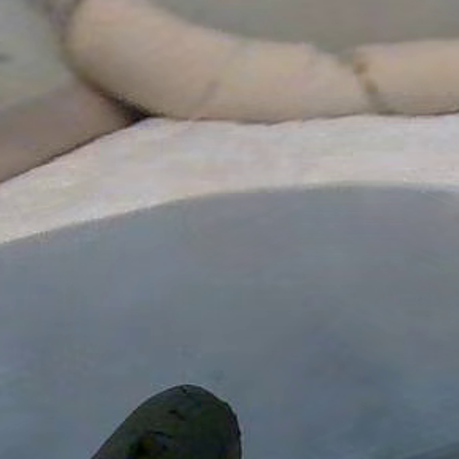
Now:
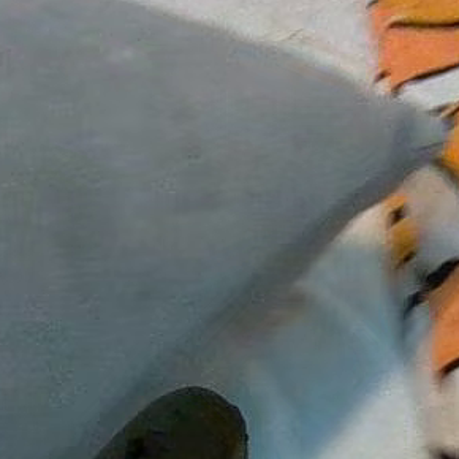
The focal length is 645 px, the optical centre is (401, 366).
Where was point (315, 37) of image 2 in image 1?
out of view
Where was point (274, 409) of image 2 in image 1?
out of view
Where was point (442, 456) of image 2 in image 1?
out of view
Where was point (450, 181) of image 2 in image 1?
out of view
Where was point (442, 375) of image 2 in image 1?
out of view
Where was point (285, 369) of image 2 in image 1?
out of view
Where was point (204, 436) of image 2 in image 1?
on the gripper
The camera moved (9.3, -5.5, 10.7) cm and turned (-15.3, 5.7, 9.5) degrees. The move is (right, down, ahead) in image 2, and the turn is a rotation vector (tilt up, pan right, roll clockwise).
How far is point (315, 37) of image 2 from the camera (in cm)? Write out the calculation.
Same point in image 1: out of view, so can't triangulate
Depth: about 44.1 cm
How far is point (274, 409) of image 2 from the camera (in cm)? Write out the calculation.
Same point in image 1: out of view, so can't triangulate
Depth: about 24.3 cm
